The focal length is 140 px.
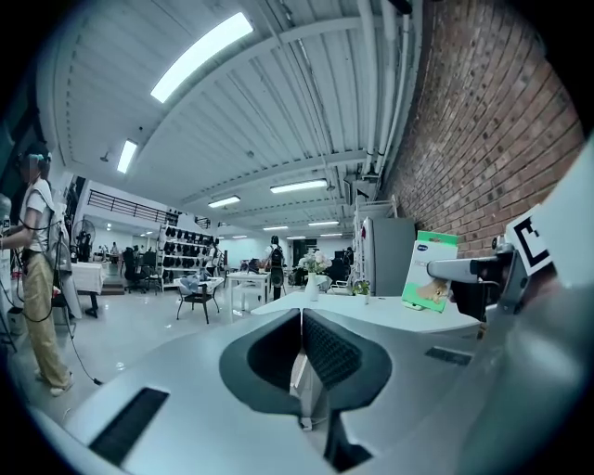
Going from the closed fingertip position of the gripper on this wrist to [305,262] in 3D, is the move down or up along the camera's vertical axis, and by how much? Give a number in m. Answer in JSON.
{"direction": "down", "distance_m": 0.113}

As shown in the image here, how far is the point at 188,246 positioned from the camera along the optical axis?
372.9 cm

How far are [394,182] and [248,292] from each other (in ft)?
9.610

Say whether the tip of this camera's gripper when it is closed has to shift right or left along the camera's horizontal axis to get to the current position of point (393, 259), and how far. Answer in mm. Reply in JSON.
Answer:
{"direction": "right", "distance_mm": 1051}

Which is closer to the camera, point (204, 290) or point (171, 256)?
point (204, 290)

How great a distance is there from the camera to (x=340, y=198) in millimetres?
4035

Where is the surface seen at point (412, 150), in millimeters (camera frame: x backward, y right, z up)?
(-1229, 1329, 1045)

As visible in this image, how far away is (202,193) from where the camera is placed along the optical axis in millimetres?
3469

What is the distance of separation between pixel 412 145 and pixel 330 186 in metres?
1.700

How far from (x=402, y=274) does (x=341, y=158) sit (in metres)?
2.075

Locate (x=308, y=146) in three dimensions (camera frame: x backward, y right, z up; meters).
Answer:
(-2.122, 0.146, 1.577)

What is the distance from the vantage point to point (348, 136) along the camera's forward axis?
1878 mm

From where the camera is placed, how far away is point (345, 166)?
2.605 meters

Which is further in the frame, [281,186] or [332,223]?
[332,223]

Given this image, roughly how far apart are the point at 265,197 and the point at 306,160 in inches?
77.45

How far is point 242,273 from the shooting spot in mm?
2298

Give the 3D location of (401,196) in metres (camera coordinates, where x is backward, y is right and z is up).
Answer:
(-1.784, 1.514, 0.641)

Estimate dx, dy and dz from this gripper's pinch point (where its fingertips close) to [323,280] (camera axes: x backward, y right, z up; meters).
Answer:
(-2.948, 0.520, -0.885)

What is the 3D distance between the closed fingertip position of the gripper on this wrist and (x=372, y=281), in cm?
159.3

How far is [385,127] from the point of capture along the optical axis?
1222 mm

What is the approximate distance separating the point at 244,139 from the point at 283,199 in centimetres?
240.2

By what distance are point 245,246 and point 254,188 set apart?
2.388 meters

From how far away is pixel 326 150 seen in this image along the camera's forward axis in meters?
2.212

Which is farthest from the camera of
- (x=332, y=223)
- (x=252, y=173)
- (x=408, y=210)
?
(x=332, y=223)

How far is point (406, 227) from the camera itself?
4.664 ft

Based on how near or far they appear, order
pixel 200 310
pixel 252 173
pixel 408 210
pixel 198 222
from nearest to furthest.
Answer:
pixel 408 210, pixel 200 310, pixel 252 173, pixel 198 222

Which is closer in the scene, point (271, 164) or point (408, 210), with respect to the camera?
point (408, 210)
